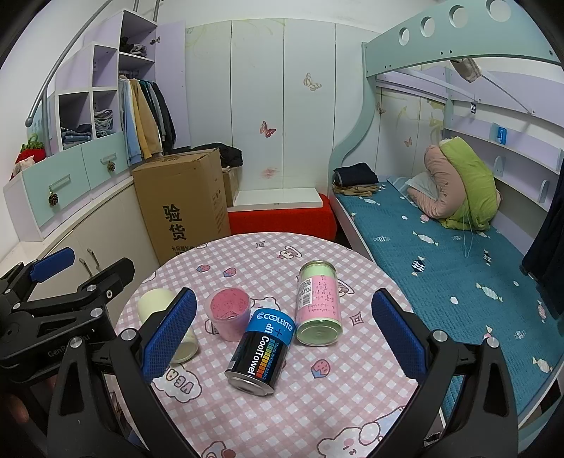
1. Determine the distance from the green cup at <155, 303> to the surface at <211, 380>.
Around 141 mm.
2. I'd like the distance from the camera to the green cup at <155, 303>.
Around 274 mm.
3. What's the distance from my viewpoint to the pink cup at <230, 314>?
Around 276 mm.
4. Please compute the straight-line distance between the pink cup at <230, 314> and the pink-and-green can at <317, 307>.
Around 120 mm.
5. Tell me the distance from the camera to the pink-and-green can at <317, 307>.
Around 287 mm.
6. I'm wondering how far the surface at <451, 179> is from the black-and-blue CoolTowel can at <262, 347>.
Around 1433 mm.
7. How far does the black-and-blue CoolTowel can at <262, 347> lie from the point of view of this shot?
Around 235 mm.
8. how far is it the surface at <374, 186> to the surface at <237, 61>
Around 1408 mm.
